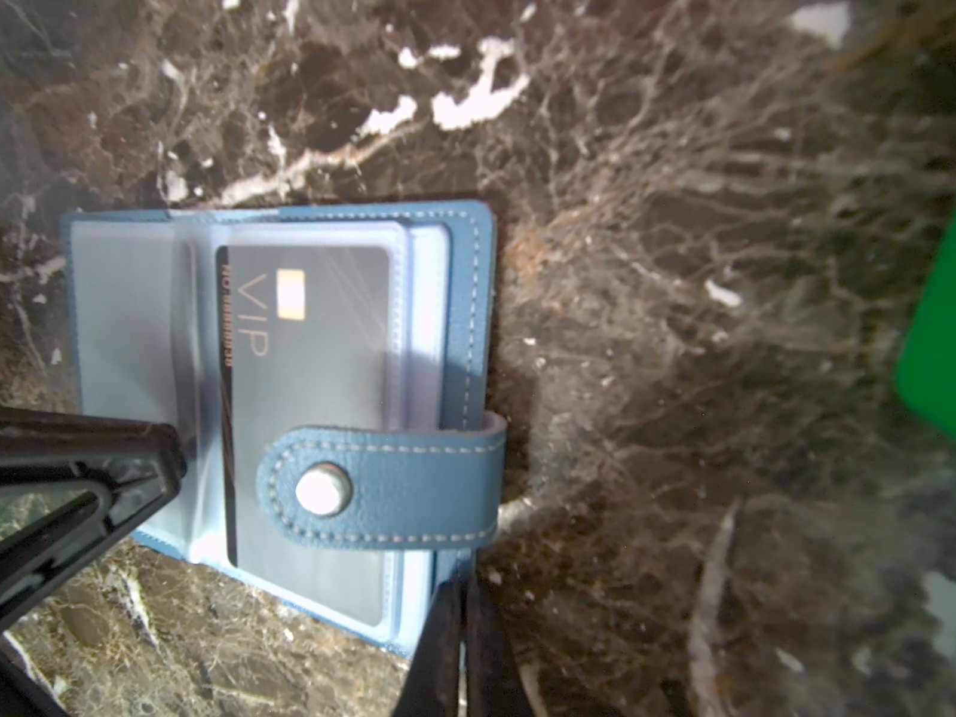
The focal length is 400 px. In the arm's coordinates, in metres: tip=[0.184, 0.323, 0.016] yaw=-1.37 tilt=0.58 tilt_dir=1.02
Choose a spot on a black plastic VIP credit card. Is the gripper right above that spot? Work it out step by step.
Black plastic VIP credit card: at (303, 300)
Where the gripper would land: (463, 591)
Error right in the picture ≈ -0.035 m
Error up in the picture ≈ 0.066 m
Picture right, in the arm's axes = (cos(yaw), sin(yaw)) = (cos(-1.37), sin(-1.37)) = (0.199, -0.980)
Picture up, in the arm's axes = (-sin(yaw), cos(yaw)) = (0.980, 0.199)
Move = error right × picture right + error up × picture up = -0.035 × (0.199, -0.980) + 0.066 × (0.980, 0.199) = (0.058, 0.047) m
Target = tip + move = (0.184, 0.323) + (0.058, 0.047) = (0.242, 0.370) m
Length of the move = √(0.058² + 0.047²) = 0.075 m
Lined up (within 0.02 m)? 0.075 ≥ 0.02, so no
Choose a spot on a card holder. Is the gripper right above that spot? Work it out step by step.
Card holder: at (422, 503)
Where the gripper would land: (463, 591)
Error right in the picture ≈ 0.001 m
Error up in the picture ≈ 0.028 m
Picture right, in the arm's axes = (cos(yaw), sin(yaw)) = (cos(-1.37), sin(-1.37)) = (0.199, -0.980)
Picture up, in the arm's axes = (-sin(yaw), cos(yaw)) = (0.980, 0.199)
Move = error right × picture right + error up × picture up = 0.001 × (0.199, -0.980) + 0.028 × (0.980, 0.199) = (0.028, 0.005) m
Target = tip + move = (0.184, 0.323) + (0.028, 0.005) = (0.212, 0.328) m
Length of the move = √(0.028² + 0.005²) = 0.028 m
Lined up (within 0.02 m)? 0.028 ≥ 0.02, so no
